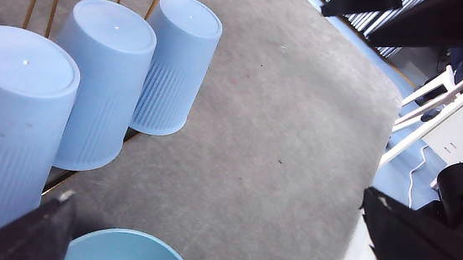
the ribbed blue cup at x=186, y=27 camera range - 30 cm.
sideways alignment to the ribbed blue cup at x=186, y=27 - 3 cm to the left.
